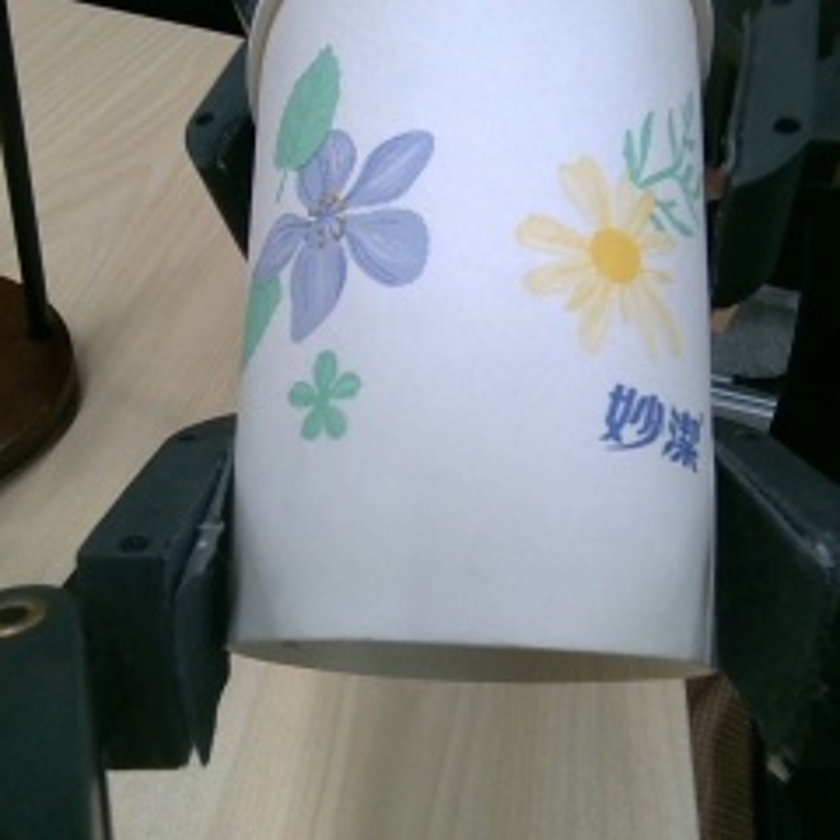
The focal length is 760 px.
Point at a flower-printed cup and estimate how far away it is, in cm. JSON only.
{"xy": [474, 491], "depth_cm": 6.9}
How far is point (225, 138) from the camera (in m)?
0.13
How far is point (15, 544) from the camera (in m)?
0.20
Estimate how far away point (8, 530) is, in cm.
20.3
